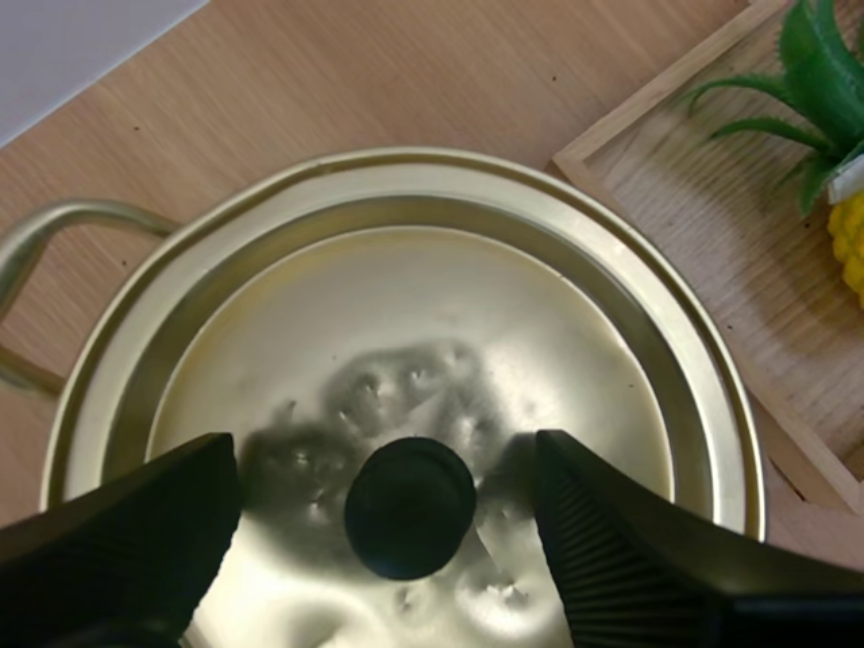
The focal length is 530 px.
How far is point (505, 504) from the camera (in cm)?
12.3
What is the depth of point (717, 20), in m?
0.22
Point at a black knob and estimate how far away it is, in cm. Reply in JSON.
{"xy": [409, 505], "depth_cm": 9.9}
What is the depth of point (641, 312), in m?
0.13
